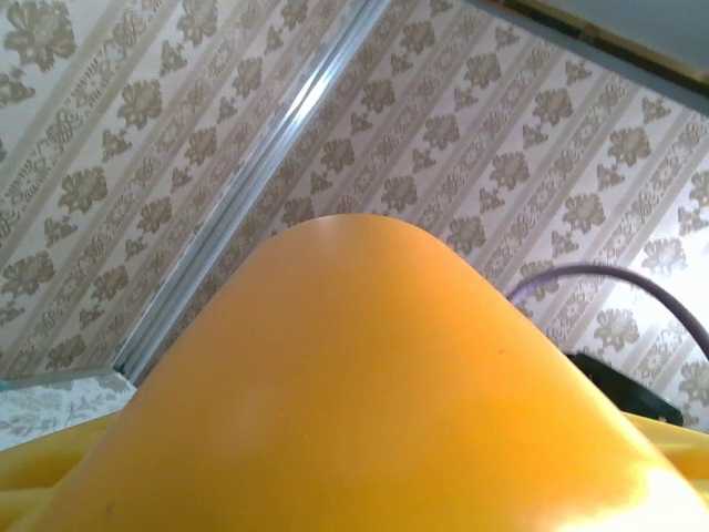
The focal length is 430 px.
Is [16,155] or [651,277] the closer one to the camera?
[16,155]

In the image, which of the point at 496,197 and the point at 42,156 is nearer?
the point at 42,156

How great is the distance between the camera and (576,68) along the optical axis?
2.448 feet

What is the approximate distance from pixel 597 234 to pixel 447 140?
30.2 centimetres

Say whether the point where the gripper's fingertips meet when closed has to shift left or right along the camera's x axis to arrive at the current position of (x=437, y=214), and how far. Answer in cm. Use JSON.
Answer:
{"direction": "right", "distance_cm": 13.8}

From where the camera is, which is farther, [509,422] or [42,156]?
[42,156]

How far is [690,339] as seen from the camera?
66.4 cm

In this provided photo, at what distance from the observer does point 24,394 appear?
0.599m

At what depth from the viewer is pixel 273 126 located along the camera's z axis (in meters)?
0.818

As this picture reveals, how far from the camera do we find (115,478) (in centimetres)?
5.9

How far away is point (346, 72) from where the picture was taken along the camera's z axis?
831 millimetres

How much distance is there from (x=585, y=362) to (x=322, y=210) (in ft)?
2.065

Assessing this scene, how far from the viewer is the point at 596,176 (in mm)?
721

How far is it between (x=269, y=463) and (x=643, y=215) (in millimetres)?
807

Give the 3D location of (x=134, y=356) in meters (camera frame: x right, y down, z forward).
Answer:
(-0.432, 0.173, 0.828)

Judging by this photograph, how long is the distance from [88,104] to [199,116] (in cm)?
17.6

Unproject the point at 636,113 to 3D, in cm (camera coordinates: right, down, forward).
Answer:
(46.8, -25.7, 71.8)

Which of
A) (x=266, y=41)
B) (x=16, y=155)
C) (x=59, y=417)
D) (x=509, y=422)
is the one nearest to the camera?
(x=509, y=422)

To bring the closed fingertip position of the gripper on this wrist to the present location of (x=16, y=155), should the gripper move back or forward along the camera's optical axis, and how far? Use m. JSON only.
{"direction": "forward", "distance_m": 0.373}

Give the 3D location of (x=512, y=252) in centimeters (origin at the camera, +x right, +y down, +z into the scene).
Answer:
(26.3, -2.5, 73.5)

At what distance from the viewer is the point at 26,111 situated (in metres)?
0.450

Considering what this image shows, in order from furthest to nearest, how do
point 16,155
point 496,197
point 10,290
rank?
1. point 496,197
2. point 10,290
3. point 16,155

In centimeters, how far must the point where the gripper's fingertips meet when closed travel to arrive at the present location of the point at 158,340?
85.4

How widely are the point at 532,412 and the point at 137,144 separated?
0.649 meters

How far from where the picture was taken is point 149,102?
0.566 metres

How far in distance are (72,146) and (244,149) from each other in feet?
1.033

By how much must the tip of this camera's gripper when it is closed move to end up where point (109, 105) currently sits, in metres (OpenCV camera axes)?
(-0.307, -0.231, 0.429)
